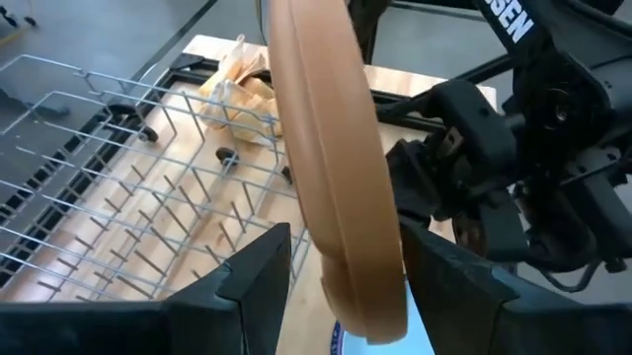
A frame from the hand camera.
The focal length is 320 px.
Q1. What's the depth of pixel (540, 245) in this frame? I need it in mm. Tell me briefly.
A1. 203 mm from the camera.

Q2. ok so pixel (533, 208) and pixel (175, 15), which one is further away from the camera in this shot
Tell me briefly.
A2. Pixel (175, 15).

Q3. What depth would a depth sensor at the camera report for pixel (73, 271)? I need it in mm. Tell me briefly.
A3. Roughly 488 mm from the viewpoint.

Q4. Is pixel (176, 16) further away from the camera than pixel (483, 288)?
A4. Yes.

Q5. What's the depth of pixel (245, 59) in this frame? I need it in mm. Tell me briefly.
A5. Approximately 731 mm.

